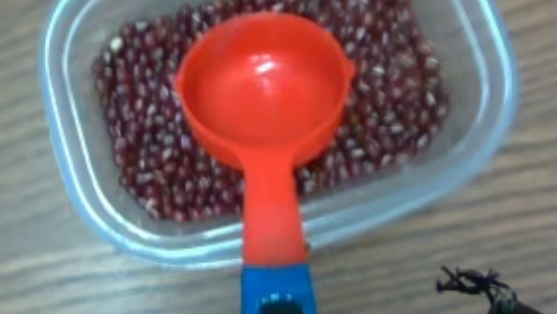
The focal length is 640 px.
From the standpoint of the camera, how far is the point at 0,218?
285 millimetres

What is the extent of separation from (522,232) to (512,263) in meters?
0.01

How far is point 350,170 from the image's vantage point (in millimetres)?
260

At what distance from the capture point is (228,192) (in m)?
0.26

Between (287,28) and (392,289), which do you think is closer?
(287,28)

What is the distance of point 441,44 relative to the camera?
256 millimetres

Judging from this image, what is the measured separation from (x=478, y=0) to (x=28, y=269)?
21.7cm

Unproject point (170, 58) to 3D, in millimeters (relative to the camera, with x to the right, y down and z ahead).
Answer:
(-45, -41, 261)

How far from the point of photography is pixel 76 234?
0.29 m

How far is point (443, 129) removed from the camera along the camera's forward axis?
0.26 metres

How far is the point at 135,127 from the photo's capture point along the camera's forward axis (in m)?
0.26

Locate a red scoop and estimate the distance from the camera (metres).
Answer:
[269,99], 0.261 metres

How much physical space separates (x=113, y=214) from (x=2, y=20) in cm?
13.7

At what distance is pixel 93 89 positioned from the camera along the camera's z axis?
0.814 ft

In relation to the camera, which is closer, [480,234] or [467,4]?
[467,4]

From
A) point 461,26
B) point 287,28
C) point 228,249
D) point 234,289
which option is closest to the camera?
point 228,249

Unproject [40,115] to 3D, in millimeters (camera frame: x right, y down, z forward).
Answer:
(-112, -19, 290)

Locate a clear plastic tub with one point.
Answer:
[68,79]

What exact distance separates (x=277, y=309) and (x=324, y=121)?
6.8 centimetres
